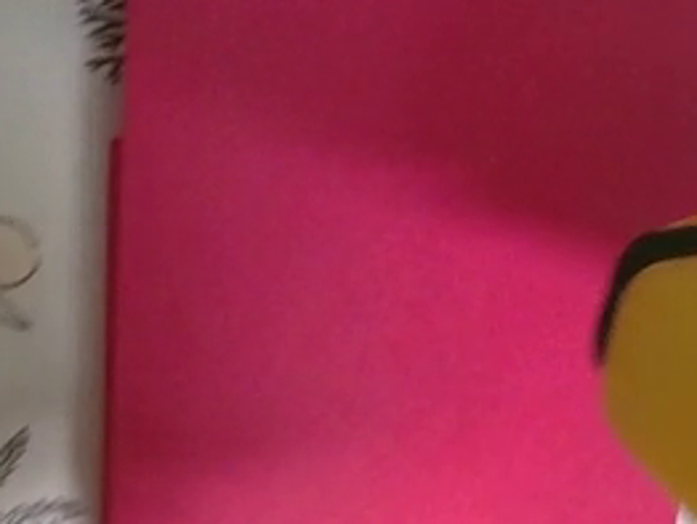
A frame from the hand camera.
The distance from the camera to pixel column 150, row 328 comes out to 115 mm.
The distance from pixel column 418, row 89 to pixel column 682, row 421 is 60 mm.
Between pixel column 150, row 328 and pixel column 110, row 392, the distance is 8 mm.
Pixel column 682, row 421 is at a depth of 84 mm.
The estimated depth of pixel column 418, row 89 from the camera is 129 mm.
